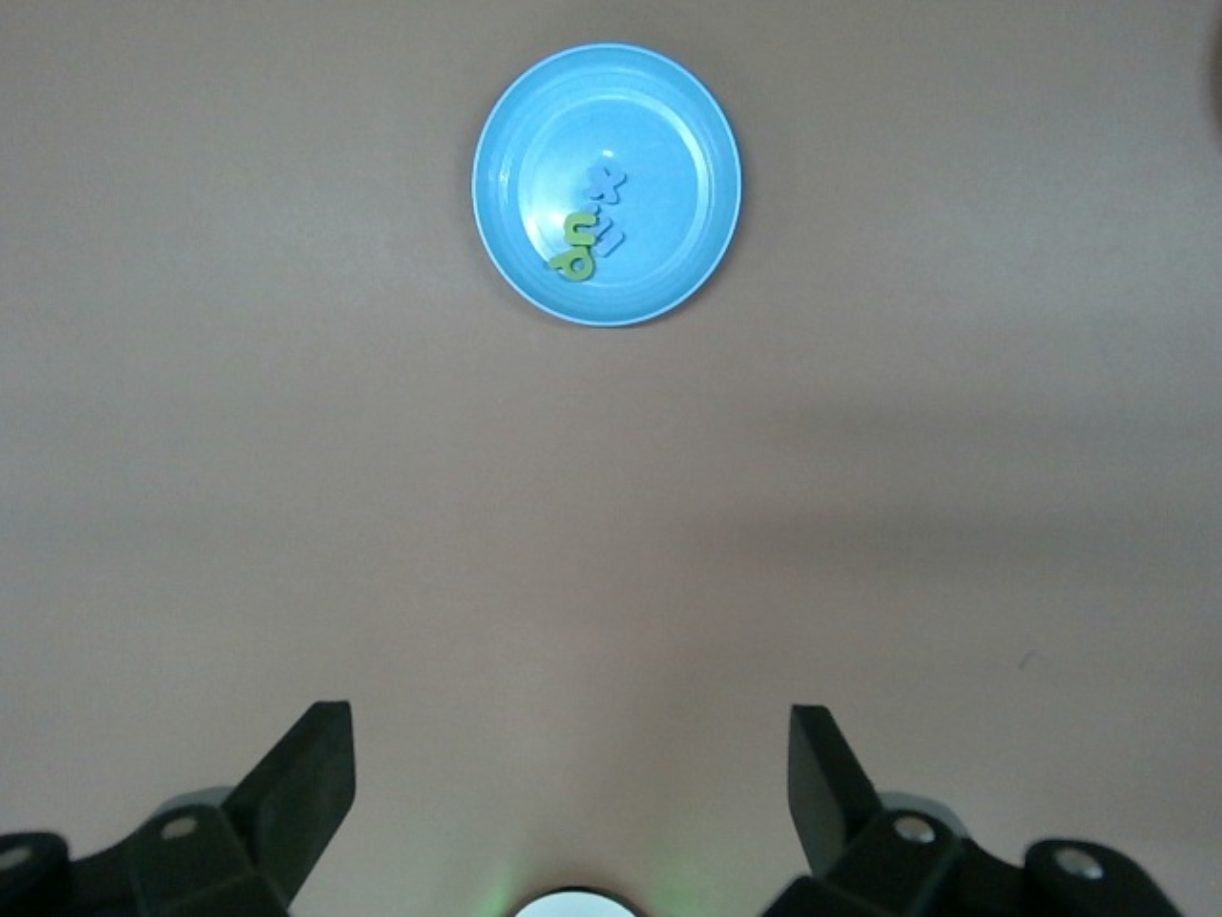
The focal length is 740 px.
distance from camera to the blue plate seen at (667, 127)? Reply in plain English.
The z-distance from the camera to the blue plate seen at (667, 127) is 21.7in.

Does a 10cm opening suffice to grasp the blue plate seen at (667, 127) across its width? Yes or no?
no

